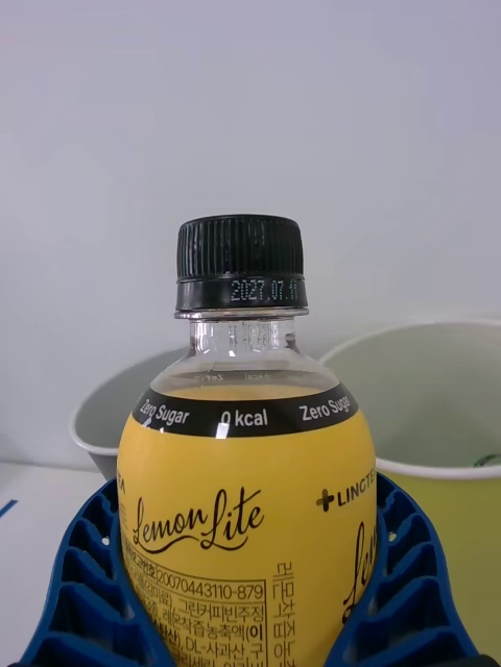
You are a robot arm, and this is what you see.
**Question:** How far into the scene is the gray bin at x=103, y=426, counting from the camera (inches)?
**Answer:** 15.9 in.

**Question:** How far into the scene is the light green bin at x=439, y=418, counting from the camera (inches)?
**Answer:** 15.5 in.

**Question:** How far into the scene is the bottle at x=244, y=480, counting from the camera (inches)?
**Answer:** 3.2 in.

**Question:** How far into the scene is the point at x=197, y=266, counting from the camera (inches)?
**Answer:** 4.0 in.

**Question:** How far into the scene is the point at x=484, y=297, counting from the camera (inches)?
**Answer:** 13.6 in.

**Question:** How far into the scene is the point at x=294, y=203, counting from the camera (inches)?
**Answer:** 14.2 in.

